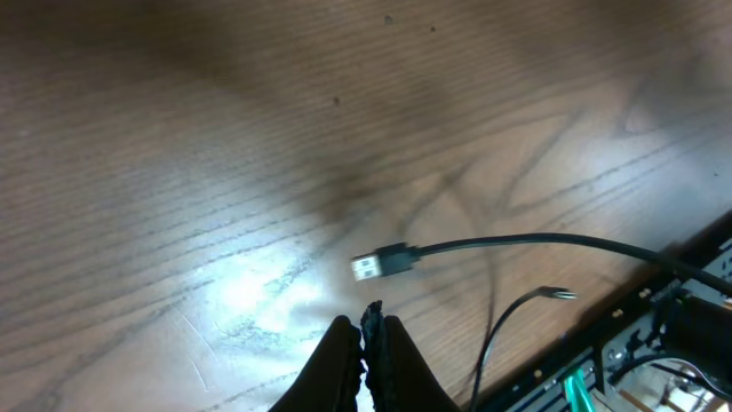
In this image, the depth of the spot at [540, 347] is roughly 32.7 cm.
The z-distance from the camera to the spot at [535, 160] is 27.6 cm.
In camera coordinates, the spot at [630, 176] has a depth of 32.8 cm.
The depth of the spot at [6, 80] is 14.7 cm.
